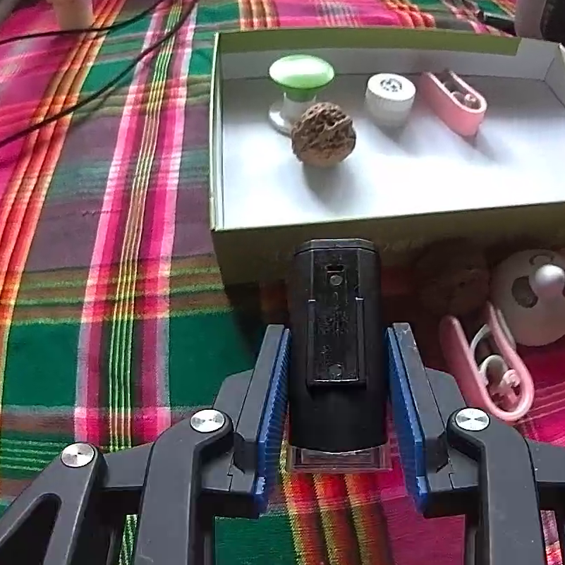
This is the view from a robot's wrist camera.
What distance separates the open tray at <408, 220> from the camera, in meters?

About 0.155 meters.

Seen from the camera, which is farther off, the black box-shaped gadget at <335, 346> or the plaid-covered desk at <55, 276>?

The plaid-covered desk is further away.

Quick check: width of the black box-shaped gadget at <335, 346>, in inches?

Roughly 1.0 inches.

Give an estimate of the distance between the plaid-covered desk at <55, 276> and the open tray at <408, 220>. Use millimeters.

Looks like 152 millimeters.

